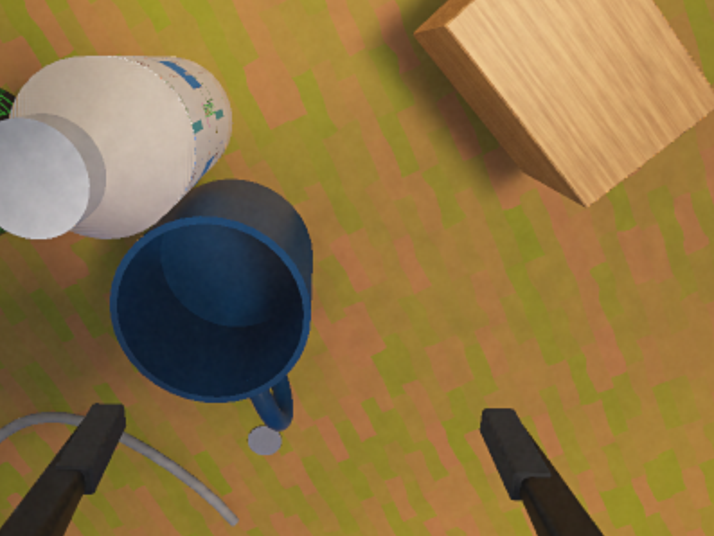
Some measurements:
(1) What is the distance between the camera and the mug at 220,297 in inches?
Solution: Approx. 12.9 in.
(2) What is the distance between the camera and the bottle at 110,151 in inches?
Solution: Approx. 6.5 in.
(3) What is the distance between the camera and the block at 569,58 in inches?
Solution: Approx. 8.9 in.
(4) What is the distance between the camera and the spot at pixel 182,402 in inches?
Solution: Approx. 13.8 in.
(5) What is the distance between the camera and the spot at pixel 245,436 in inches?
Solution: Approx. 14.2 in.
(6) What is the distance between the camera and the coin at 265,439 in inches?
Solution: Approx. 14.1 in.
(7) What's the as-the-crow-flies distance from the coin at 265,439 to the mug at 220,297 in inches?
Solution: Approx. 3.7 in.
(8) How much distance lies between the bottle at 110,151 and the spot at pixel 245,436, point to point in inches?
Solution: Approx. 9.3 in.
